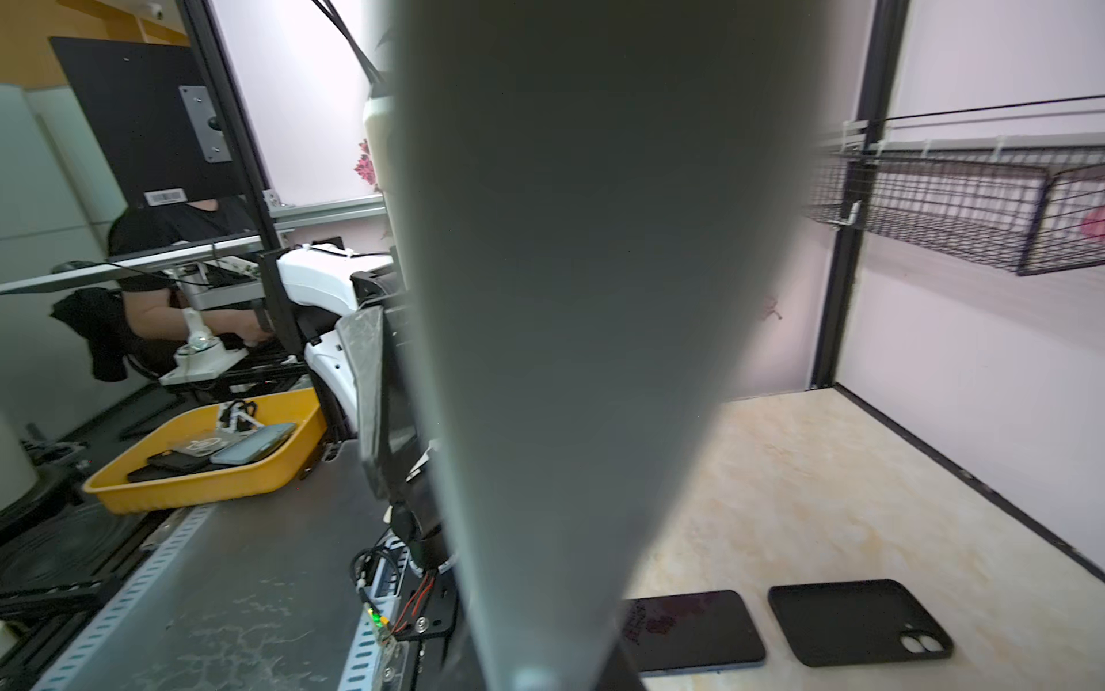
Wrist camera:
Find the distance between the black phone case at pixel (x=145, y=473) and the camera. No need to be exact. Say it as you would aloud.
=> Seventy-two centimetres
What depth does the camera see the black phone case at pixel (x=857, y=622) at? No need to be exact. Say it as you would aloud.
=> Forty-one centimetres
